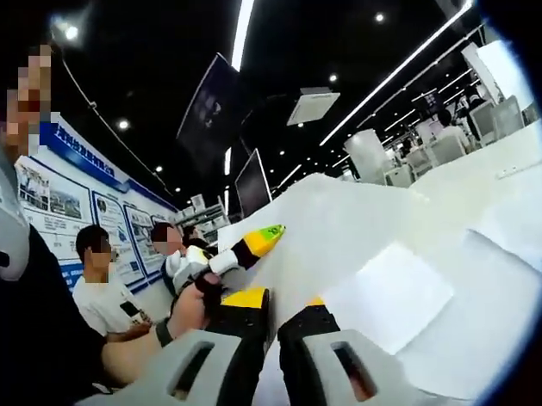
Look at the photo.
the white column at <368, 155> distance to camera (feet) = 19
the spot at pixel <271, 74> or the spot at pixel <177, 277> in front = spot at pixel <177, 277>
the spot at pixel <378, 89> range from camera (feet) = 10
nearer of the spot at pixel <208, 75> and the spot at pixel <162, 314> = spot at pixel <208, 75>
the spot at pixel <161, 286> distance from viewpoint (feet) = 7
